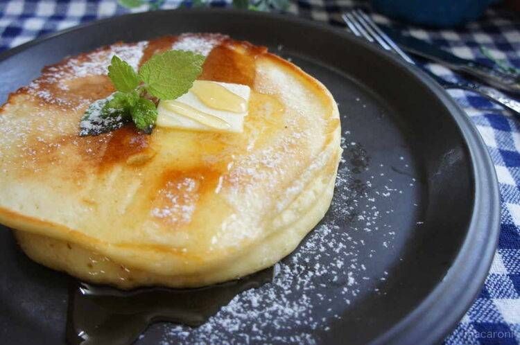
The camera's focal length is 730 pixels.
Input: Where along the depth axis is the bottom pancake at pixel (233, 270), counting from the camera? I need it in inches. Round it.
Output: 10 in
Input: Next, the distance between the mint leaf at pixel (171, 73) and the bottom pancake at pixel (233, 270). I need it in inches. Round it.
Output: 3 in
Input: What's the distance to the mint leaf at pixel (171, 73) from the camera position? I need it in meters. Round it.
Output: 0.29 m
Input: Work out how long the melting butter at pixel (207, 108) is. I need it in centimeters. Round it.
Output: 4 cm
